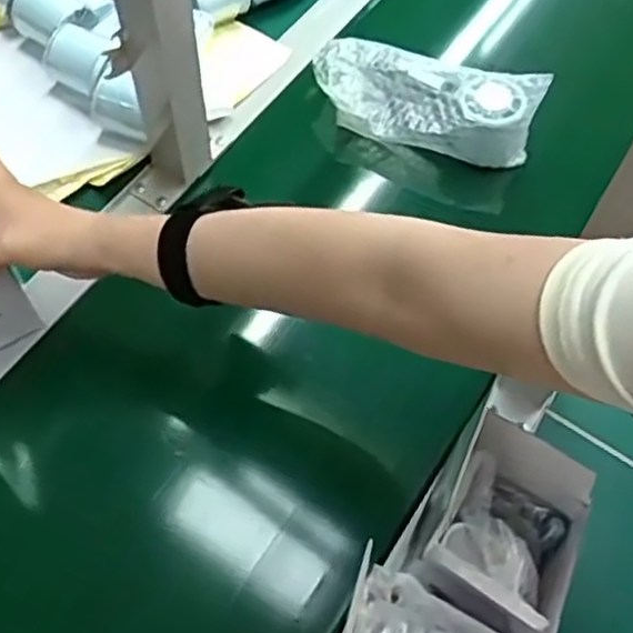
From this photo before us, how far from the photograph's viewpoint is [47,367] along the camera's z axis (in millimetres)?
680

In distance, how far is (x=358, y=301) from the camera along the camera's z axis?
0.402m

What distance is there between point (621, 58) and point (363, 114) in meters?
0.614

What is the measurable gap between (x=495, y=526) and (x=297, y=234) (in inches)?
6.90

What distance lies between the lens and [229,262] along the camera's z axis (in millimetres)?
432

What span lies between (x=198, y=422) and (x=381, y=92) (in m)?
0.342

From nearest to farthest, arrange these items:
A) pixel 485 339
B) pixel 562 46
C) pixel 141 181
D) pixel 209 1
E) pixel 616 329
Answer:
pixel 616 329 < pixel 485 339 < pixel 141 181 < pixel 209 1 < pixel 562 46

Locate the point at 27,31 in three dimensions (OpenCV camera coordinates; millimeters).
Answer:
(-270, -266, 700)

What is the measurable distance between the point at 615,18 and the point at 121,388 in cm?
79.7

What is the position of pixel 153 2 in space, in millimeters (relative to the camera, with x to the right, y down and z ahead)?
(-110, -213, 509)

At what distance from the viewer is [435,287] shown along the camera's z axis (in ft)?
1.147

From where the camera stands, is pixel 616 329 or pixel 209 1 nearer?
pixel 616 329

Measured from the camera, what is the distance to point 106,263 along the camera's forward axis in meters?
0.487

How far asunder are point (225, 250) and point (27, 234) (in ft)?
0.488

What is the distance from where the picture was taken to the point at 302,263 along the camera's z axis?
1.353ft

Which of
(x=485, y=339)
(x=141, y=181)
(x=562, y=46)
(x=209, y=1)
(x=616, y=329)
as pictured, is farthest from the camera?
(x=562, y=46)

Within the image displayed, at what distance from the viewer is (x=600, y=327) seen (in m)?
0.285

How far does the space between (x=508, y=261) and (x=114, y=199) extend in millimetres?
425

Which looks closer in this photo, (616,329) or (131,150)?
(616,329)

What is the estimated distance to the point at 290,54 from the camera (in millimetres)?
757

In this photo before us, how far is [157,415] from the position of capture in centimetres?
71.2

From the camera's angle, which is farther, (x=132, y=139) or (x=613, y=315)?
(x=132, y=139)

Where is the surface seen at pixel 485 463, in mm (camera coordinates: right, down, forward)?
(81, 69, 381)
